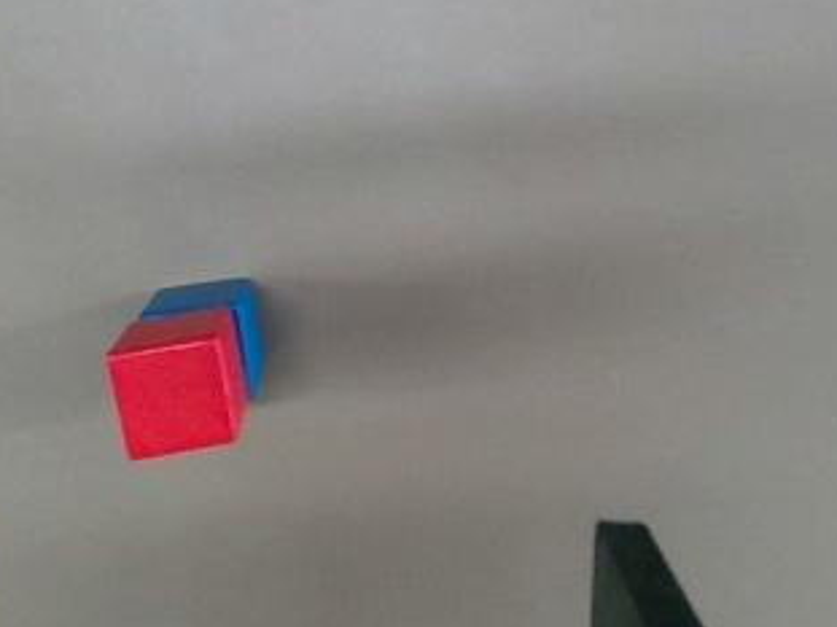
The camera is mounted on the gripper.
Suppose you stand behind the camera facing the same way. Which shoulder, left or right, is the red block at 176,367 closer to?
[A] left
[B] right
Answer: [A]
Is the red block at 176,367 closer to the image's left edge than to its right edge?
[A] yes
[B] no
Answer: [A]
